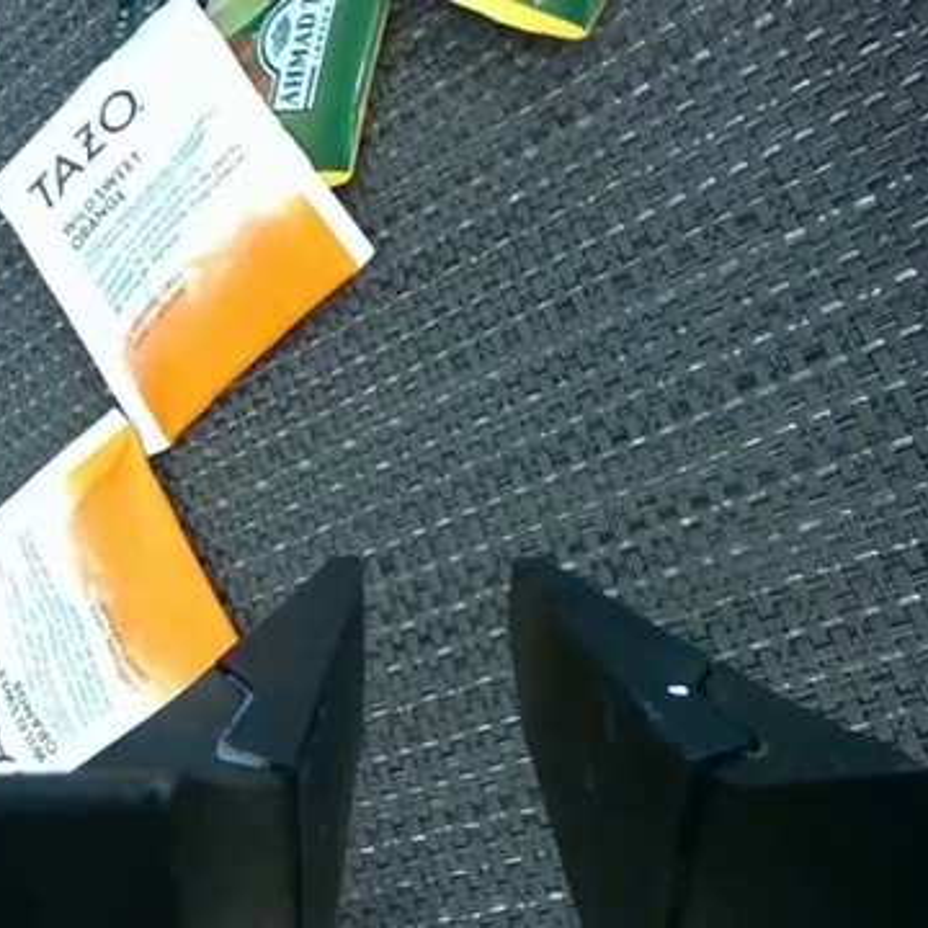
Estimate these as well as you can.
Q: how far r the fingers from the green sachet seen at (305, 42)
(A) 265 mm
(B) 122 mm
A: B
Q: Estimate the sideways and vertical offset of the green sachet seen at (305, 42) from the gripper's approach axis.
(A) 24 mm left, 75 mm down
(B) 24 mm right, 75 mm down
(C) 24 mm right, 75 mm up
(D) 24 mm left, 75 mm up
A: D
